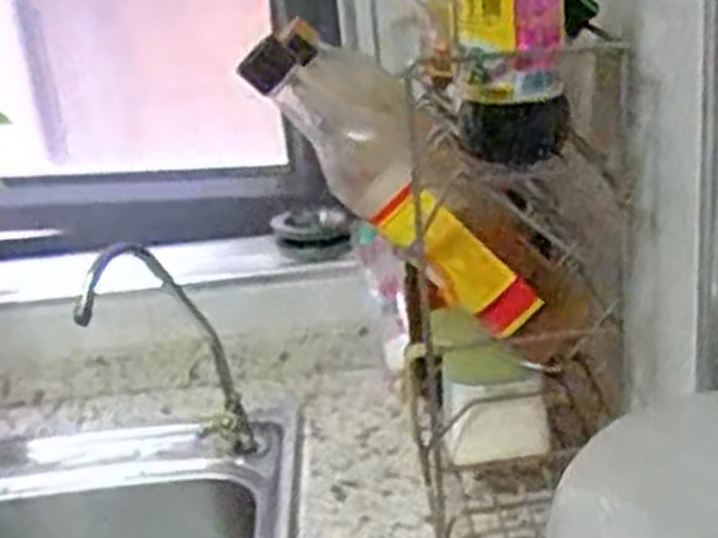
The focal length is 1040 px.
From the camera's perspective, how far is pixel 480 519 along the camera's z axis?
725 mm

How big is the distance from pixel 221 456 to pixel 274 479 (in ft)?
0.210

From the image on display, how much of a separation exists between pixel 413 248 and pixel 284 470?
298 mm

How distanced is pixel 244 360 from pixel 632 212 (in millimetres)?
477

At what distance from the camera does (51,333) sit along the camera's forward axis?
3.308 feet

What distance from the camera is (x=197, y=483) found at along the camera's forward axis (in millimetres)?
880

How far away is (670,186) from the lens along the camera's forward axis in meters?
0.609

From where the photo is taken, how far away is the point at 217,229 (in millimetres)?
1069

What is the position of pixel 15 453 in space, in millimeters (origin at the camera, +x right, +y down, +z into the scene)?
(-295, 161, 948)

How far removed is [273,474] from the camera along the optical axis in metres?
0.859

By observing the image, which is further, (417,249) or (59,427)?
(59,427)

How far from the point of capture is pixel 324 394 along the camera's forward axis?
3.196 ft

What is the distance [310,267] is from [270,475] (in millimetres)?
223

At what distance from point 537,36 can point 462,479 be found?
13.25 inches

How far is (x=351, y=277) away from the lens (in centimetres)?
99.6

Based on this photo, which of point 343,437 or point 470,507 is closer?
point 470,507

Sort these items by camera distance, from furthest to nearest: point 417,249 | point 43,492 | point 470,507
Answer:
point 43,492
point 470,507
point 417,249

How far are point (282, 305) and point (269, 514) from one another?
0.242 meters

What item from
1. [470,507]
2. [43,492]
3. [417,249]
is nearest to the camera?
[417,249]

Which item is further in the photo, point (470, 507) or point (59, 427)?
point (59, 427)

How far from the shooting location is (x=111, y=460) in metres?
0.921

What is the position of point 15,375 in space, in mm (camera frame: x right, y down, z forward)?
(-313, 99, 1008)

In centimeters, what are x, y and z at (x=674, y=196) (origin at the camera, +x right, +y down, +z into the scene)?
(18.9, -4.4, 60.9)
